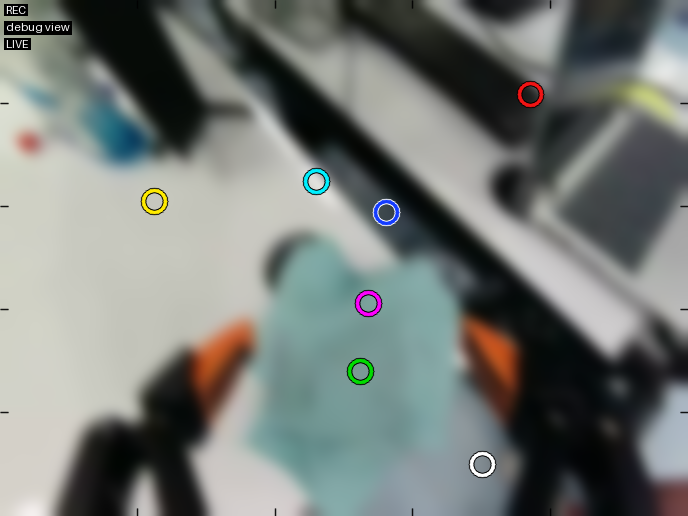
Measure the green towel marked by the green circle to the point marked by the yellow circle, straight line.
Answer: 33.8 centimeters
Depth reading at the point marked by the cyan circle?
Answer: 34.3 centimeters
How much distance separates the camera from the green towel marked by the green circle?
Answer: 21.9 centimeters
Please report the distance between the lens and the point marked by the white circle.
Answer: 85.2 centimeters
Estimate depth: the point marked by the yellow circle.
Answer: 33.2 centimeters
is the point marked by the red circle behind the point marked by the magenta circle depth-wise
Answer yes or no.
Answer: Yes
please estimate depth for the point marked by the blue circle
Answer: 116.8 centimeters
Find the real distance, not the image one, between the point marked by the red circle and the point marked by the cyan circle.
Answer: 33.4 centimeters
